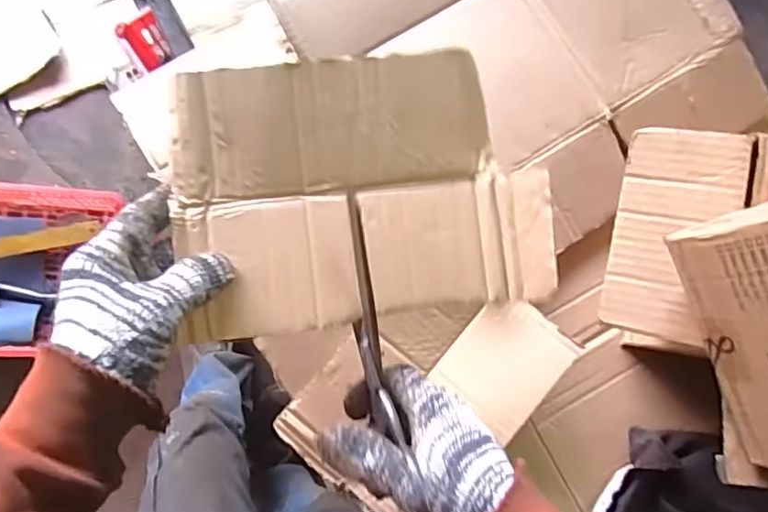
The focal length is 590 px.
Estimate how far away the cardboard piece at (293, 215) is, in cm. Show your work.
Edges: (170, 200), (551, 200)
Physical size ≈ 26.1 cm
Size in pixels = 551 - 170 = 381 px
Depth = focal length × physical size / size in pixels = 590 × 26.1 / 381 = 40.4 cm
